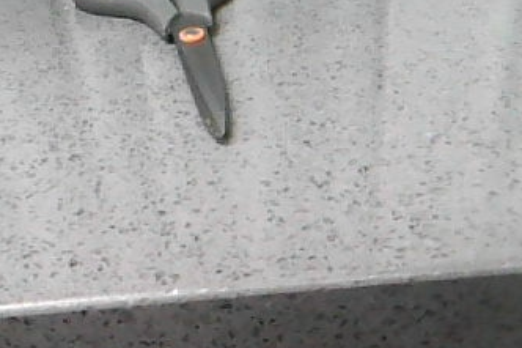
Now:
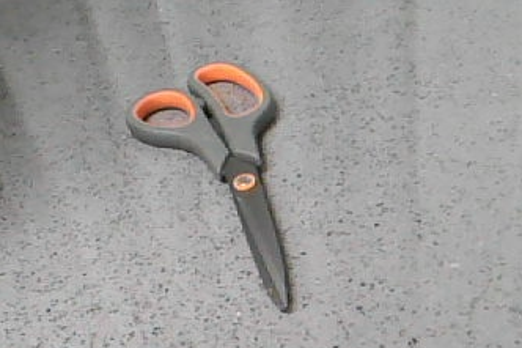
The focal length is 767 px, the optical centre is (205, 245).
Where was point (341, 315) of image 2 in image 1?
[286, 148]
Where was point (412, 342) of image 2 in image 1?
[363, 169]
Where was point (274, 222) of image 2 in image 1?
[221, 74]
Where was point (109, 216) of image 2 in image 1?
[37, 67]
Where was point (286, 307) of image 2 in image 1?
[224, 139]
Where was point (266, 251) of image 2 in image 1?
[209, 92]
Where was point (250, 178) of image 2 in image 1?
[199, 31]
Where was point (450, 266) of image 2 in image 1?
[411, 110]
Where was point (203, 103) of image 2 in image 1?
out of view
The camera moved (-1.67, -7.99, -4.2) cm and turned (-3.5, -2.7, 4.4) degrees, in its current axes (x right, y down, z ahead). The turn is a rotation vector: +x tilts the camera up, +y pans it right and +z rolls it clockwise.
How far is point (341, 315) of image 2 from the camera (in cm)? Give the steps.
Same point in image 1: (286, 148)
Lens distortion: small
With the camera's turn undone = (286, 148) rotated by (3.5, 2.7, -4.4) degrees = (314, 92)
Shift in y = 92 - 315 = -223 px
Pixels from centre = 92 - 245 = -153 px
Depth = (focal length × move down - pixels from centre × move ahead) / shift = (767 × (-7.99) - (-153) × (-4.2)) / (-223) = (-6128.33 - 642.6) / (-223) = -6770.93 / (-223) = 30.4 cm
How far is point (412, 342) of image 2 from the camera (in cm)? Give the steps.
Same point in image 1: (363, 169)
Lens distortion: small
With the camera's turn undone = (363, 169) rotated by (3.5, 2.7, -4.4) degrees = (394, 107)
Shift in y = 107 - 342 = -235 px
Pixels from centre = 107 - 245 = -138 px
Depth = (focal length × move down - pixels from centre × move ahead) / shift = (767 × (-7.99) - (-138) × (-4.2)) / (-235) = (-6128.33 - 579.6) / (-235) = -6707.93 / (-235) = 28.5 cm
